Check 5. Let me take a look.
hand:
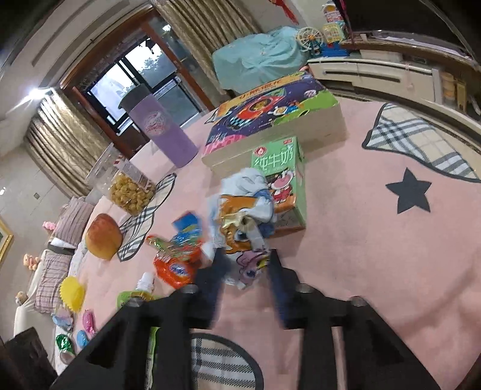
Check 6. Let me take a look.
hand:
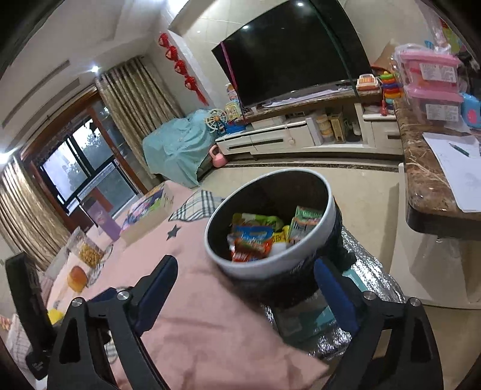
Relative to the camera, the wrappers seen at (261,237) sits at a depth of 282mm.
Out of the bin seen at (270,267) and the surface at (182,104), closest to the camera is the bin seen at (270,267).
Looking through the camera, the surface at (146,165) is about 2394mm away.
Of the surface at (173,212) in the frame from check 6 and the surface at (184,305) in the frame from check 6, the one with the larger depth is the surface at (173,212) in the frame from check 6.
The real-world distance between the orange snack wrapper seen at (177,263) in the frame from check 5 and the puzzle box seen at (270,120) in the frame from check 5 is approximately 177mm.
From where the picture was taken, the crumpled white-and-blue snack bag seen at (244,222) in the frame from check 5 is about 96mm away.
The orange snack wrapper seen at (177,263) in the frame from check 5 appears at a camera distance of 144mm.
